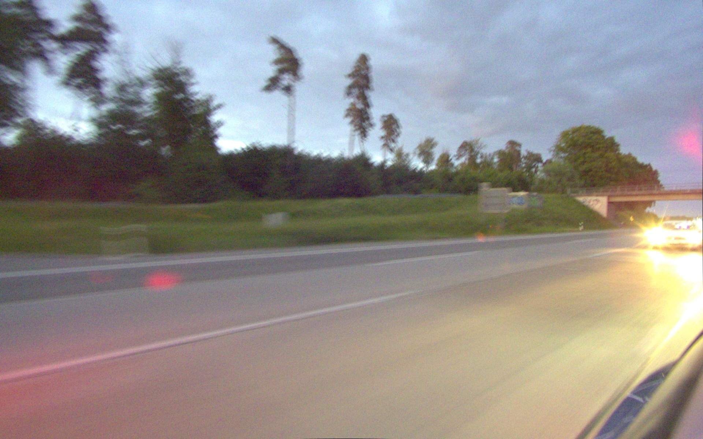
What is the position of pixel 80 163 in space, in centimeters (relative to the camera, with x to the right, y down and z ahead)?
(-3613, -673, 4923)

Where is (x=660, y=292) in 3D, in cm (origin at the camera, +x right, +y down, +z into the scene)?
(635, 150, 735)

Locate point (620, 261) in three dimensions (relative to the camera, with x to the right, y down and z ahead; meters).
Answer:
(9.48, 1.55, 12.58)

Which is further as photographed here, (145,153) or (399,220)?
(145,153)

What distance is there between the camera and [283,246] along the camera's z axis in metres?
18.4

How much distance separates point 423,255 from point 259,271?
689 centimetres

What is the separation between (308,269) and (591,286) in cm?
692

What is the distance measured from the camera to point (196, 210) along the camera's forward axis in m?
33.9

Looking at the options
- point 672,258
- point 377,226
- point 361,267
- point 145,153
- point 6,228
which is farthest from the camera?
point 145,153

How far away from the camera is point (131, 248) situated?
1577cm

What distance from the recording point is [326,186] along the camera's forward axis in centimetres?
5483

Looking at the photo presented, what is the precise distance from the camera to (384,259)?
12.9 meters

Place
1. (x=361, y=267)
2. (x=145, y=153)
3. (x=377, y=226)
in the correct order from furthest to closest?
(x=145, y=153)
(x=377, y=226)
(x=361, y=267)

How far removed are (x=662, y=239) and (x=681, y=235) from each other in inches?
29.8

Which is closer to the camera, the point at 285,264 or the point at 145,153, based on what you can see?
the point at 285,264

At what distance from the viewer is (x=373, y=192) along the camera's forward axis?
212 ft

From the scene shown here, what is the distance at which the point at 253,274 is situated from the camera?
31.2ft

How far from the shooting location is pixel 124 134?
4480 cm

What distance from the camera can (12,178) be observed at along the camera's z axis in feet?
146

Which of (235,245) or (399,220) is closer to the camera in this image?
(235,245)

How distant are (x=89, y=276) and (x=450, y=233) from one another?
26979mm

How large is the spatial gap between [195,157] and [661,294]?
4509 centimetres

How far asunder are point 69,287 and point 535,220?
47692 mm
